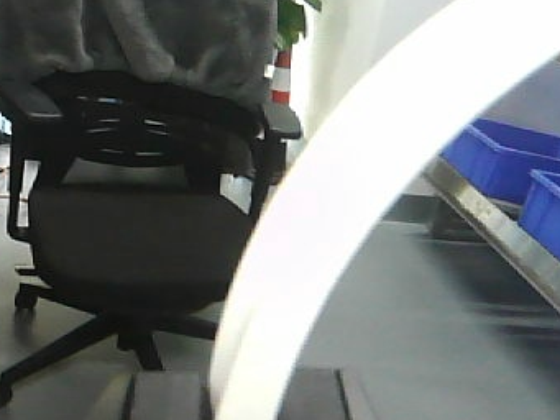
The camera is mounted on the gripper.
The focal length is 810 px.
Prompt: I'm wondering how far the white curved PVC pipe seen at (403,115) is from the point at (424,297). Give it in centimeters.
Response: 241 cm

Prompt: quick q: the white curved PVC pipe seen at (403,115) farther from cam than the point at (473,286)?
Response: no

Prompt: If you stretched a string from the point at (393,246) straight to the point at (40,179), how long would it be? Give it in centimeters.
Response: 131 cm

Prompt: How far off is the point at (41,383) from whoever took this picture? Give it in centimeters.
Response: 177 cm

